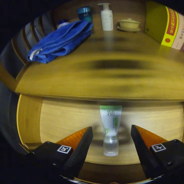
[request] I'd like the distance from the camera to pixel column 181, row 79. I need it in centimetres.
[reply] roughly 8.1 cm
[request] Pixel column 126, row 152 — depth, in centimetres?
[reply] roughly 14.3 cm
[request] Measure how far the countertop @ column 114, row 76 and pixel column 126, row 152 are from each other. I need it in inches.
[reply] roughly 8.2 in
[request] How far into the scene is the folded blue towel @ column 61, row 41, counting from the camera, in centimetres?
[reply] roughly 14.9 cm
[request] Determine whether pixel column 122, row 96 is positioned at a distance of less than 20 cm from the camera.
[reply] yes
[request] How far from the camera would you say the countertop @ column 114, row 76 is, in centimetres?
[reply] roughly 11.5 cm
